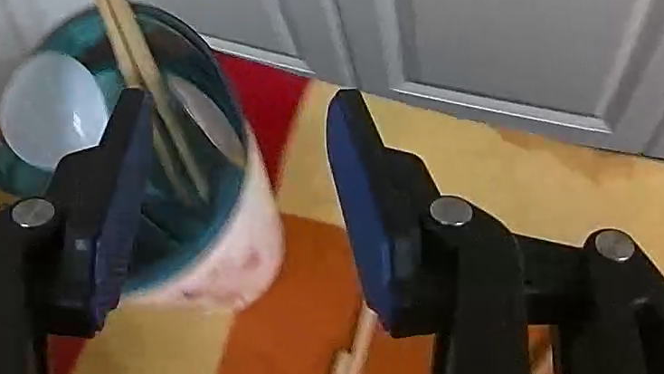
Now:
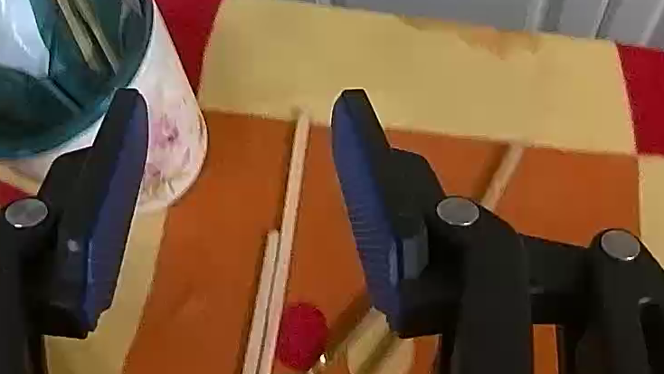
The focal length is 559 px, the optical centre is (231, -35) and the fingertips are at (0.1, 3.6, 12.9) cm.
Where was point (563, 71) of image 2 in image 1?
[654, 200]
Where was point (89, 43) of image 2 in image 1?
[170, 154]
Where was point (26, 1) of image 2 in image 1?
[98, 93]
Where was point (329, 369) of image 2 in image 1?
out of view
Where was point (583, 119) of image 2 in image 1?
out of view
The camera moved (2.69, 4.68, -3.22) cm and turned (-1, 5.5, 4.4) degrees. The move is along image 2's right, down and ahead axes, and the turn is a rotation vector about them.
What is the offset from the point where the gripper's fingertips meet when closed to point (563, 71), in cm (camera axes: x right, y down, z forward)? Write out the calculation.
Match in image 1: (654, 200)
Lens distortion: too large to triangulate
Depth ≈ 27.5 cm
Right of the camera ≈ 19.0 cm
Down from the camera ≈ 6.0 cm
From the fingertips = (right, down, depth) - fingertips = (19.0, 6.0, 27.5) - (0.1, 3.6, 12.9) = (18.9, 2.4, 14.6) cm
Is that point where the fingertips would close? no
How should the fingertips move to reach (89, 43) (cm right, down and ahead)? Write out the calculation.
Match in image 1: (170, 154)
Lens distortion: small
Corrected for the turn = (170, 154) rotated by (1, -5.5, -4.4) degrees = (130, 152)
Parallax in y = 152 - 43 = 109 px
Pixels from centre = 152 - (-35) = 187 px
Depth = (focal length * move down - pixels from centre * move ahead) / parallax = (559 * 4.68 - 187 * (-3.22)) / 109 = (2616.12 - (-602.14)) / 109 = 3218.26 / 109 = 29.5 cm
Right of the camera ≈ -7.7 cm
Down from the camera ≈ 4.3 cm
From the fingertips = (right, down, depth) - fingertips = (-7.7, 4.3, 29.5) - (0.1, 3.6, 12.9) = (-7.8, 0.7, 16.6) cm
Is that point where the fingertips would close? no
